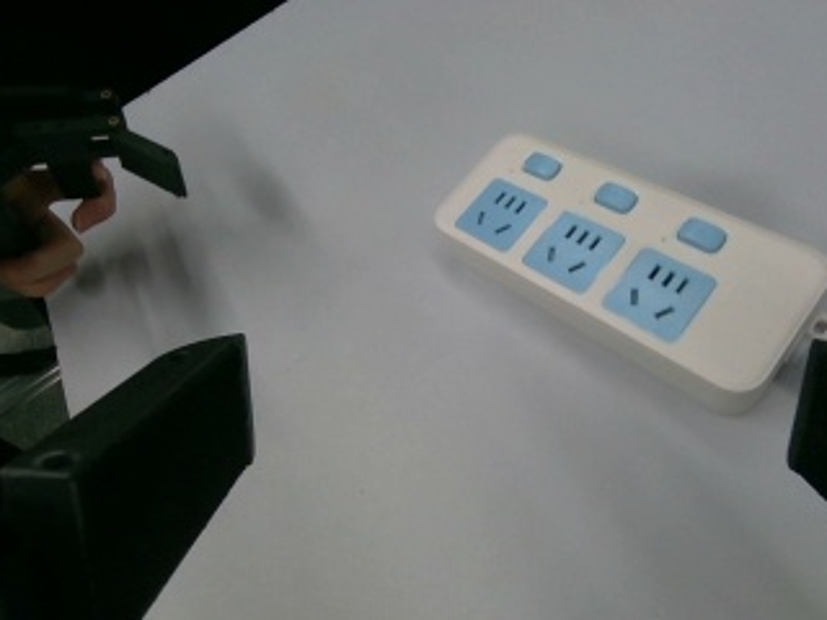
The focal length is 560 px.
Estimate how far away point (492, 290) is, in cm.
28.5
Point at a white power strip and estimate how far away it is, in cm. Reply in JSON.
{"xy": [688, 288], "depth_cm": 22.4}
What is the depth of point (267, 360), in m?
0.31
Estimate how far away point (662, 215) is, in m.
0.24
